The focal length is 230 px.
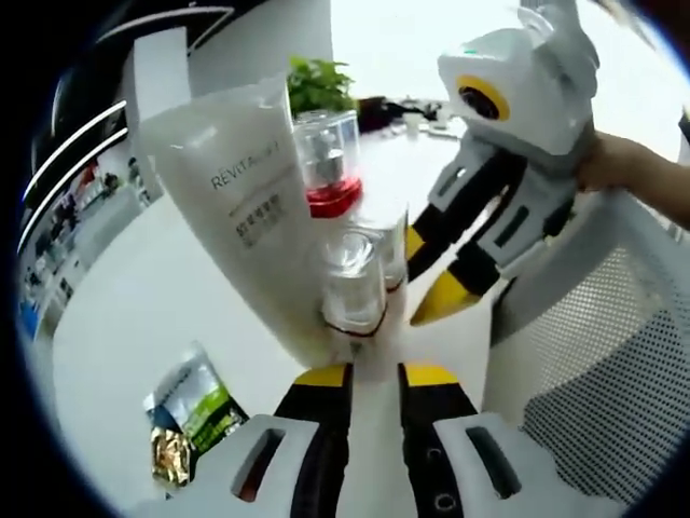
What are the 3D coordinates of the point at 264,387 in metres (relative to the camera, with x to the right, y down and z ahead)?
(-0.086, 0.102, 0.157)

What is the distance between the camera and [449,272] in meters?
0.124

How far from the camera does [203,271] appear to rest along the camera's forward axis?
27.1 centimetres

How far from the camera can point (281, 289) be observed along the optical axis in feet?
0.279

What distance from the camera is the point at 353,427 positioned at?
0.134 meters

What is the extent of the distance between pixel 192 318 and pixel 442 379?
27.3cm

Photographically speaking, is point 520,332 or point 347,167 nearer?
point 347,167

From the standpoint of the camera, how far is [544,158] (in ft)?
0.243

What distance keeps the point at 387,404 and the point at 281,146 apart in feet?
0.562

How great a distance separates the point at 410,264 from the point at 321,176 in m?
0.083

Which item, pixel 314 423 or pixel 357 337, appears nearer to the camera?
pixel 314 423

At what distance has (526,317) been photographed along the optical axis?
0.169 m

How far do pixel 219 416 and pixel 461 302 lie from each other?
0.207 m

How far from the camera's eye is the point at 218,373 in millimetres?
162

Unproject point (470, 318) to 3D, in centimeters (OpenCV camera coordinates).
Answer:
(9.5, 5.0, 19.3)

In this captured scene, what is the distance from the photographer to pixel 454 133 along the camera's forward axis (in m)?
0.782

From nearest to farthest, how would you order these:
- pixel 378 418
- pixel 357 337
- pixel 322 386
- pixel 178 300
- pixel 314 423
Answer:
1. pixel 314 423
2. pixel 322 386
3. pixel 357 337
4. pixel 378 418
5. pixel 178 300
